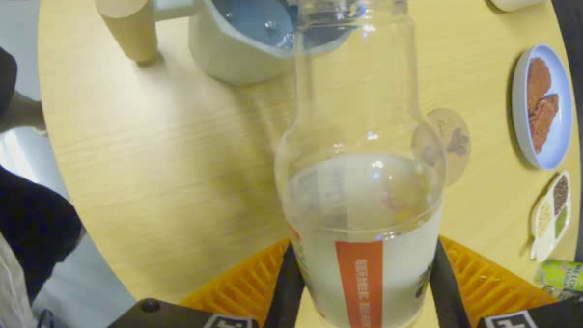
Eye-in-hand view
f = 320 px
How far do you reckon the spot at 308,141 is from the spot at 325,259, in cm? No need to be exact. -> approx. 5 centimeters
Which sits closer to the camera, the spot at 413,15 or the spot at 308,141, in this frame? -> the spot at 308,141
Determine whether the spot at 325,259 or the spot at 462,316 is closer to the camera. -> the spot at 462,316
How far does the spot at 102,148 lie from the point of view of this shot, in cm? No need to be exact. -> approx. 21 centimeters
